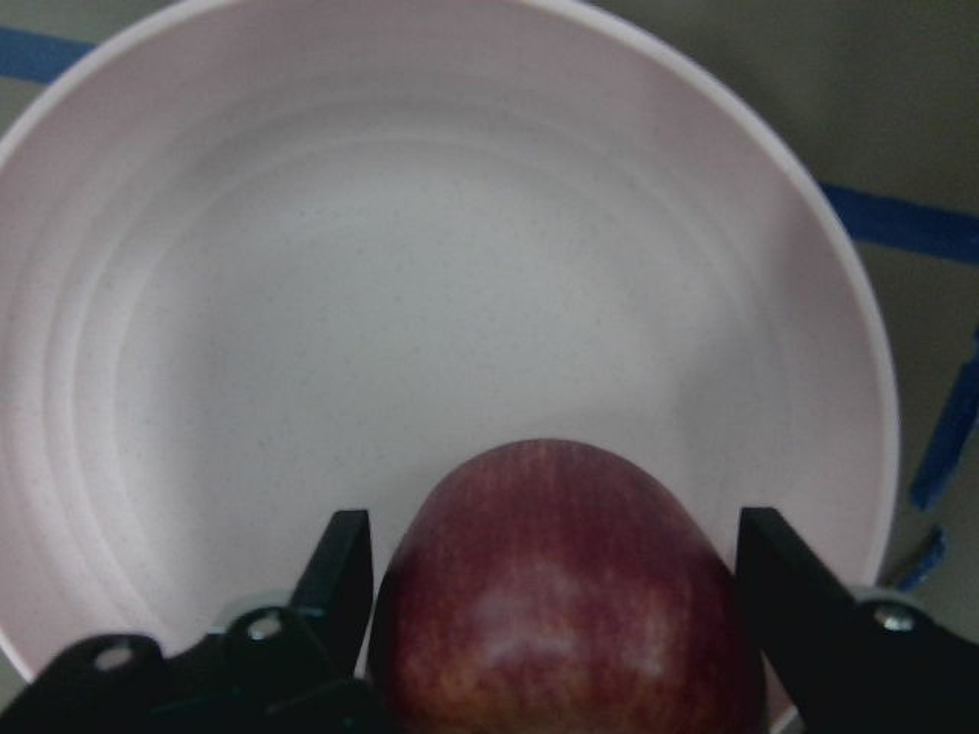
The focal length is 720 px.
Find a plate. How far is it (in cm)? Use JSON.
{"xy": [334, 248], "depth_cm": 15.5}
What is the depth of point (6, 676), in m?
0.198
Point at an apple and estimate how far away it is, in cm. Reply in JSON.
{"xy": [556, 597], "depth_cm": 11.4}
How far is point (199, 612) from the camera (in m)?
0.180
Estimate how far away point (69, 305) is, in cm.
15.4
